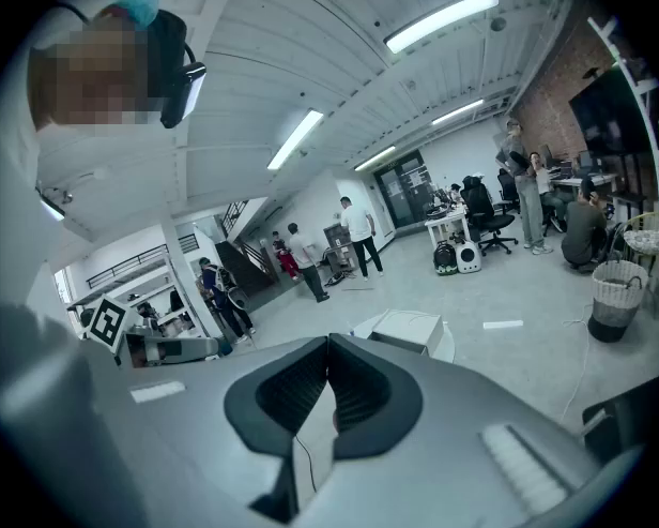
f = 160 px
The depth at the point at (425, 276) is 8.4 ft.
From the lens, the point at (407, 159) is about 15.4 ft away.
The picture puts the point at (383, 198) at a depth of 19.4 ft.
Between the point at (205, 266) and the point at (282, 111), the one that comes first in depth is the point at (282, 111).
From where the picture was taken, the point at (203, 323) is about 8.8 ft away.
distance from the point at (205, 266) to the point at (203, 323) is roughly 3.9 ft
The estimated depth of the point at (382, 264) from the camera is 13.4 ft.
